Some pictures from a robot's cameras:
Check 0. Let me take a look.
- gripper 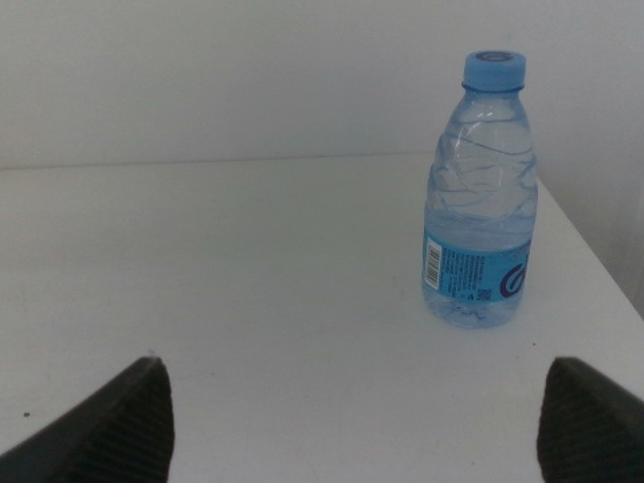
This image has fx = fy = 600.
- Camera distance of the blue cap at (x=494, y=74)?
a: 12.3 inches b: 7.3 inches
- a
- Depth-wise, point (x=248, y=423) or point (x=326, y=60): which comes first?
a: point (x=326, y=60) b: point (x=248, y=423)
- b
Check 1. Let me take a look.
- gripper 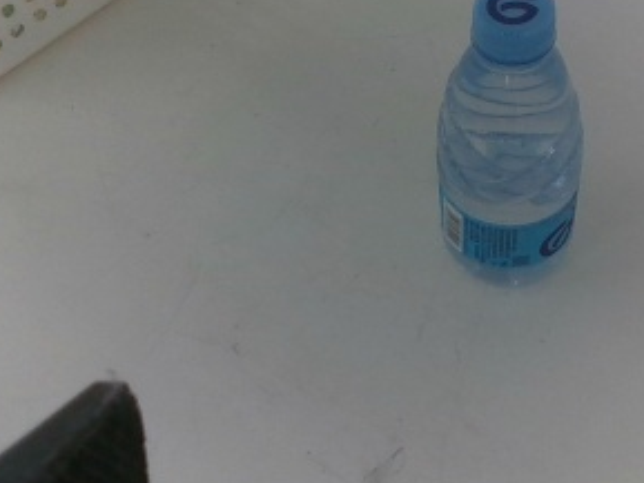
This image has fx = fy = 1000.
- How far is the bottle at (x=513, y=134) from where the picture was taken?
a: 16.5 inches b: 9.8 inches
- a
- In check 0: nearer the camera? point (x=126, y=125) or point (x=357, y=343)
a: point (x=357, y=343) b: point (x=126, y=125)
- a
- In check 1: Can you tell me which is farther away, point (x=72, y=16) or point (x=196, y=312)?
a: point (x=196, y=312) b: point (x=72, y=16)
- b
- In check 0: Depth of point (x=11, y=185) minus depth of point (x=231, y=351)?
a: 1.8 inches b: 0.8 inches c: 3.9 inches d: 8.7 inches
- d
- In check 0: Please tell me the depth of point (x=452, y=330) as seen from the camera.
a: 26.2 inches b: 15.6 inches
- b
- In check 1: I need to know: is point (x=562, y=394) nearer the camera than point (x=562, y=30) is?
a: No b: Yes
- b
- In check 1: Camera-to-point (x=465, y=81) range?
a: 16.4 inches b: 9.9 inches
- a
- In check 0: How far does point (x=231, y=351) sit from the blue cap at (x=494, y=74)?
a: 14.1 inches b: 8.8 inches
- b
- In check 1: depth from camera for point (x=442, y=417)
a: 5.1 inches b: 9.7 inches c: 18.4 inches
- c
